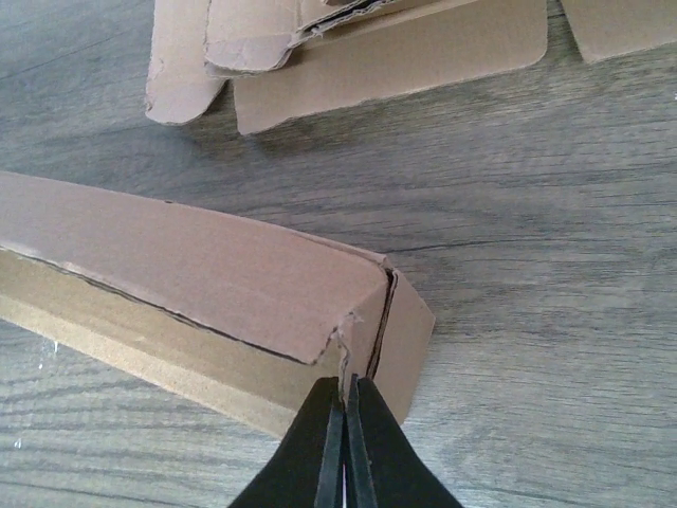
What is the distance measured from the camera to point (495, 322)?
18.1cm

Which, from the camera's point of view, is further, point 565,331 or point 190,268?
point 565,331

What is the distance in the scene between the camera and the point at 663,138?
6.84 inches

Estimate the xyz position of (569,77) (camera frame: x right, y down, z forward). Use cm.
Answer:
(10.9, -8.2, 19.1)

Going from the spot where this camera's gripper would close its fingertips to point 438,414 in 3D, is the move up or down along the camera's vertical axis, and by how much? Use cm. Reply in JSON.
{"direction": "down", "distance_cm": 3.6}

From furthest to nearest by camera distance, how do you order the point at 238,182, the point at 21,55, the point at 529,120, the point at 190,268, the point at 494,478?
1. the point at 21,55
2. the point at 238,182
3. the point at 529,120
4. the point at 494,478
5. the point at 190,268

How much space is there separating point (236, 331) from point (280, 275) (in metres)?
0.020

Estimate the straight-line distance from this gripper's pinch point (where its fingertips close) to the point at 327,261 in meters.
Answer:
0.035

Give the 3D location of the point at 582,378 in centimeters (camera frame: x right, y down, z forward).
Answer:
(10.0, 5.1, 16.6)

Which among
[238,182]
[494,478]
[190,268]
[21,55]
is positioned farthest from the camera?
[21,55]

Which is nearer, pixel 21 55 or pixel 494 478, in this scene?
pixel 494 478

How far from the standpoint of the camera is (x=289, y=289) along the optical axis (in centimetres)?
9.8

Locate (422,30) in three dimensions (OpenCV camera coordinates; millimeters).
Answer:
(44, -115, 210)

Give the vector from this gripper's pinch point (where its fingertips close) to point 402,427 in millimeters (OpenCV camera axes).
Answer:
(28, 43, 89)

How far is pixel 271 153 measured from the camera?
0.235 m

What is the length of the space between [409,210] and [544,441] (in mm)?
115

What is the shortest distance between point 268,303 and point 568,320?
0.138 m

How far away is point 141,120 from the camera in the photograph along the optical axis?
274 mm

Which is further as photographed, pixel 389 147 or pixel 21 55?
pixel 21 55

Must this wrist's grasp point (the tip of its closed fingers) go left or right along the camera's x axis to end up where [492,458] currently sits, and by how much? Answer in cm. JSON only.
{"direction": "right", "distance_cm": 6.3}

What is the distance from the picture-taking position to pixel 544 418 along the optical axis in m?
0.168

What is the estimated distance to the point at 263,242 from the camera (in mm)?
117

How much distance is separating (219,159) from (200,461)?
6.61 inches

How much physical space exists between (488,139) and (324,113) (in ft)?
0.292

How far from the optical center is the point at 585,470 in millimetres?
160

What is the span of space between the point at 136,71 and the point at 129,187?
87 mm

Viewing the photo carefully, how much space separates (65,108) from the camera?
0.987ft
